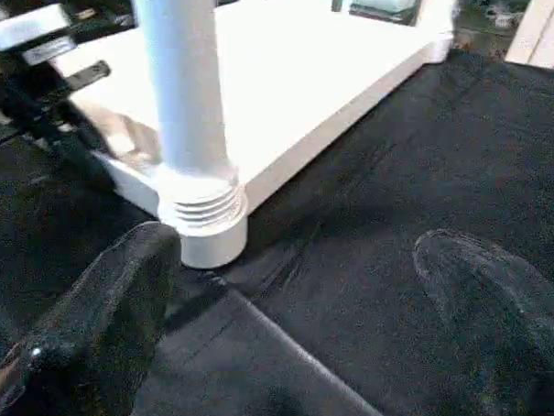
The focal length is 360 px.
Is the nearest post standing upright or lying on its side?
Standing upright

Depth order question: does the ribbed collar at (200, 211) come after the spot at (25, 367) going away from the camera?
Yes

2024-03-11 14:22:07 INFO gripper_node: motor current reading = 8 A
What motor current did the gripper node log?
The gripper node logged a motor current of 8 A.

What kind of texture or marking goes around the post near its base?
Raised horizontal rings

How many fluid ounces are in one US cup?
8 fluid ounces

Tell which is farther away: the spot at (47, 371) or the spot at (202, 230).
The spot at (202, 230)

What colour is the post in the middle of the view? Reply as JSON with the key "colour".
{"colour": "white"}

At what distance from the camera does the spot at (99, 164) appear? [mm]
About 307 millimetres

how far is it the ribbed collar at (200, 211) to the spot at (0, 386)
[mm]
About 161 millimetres

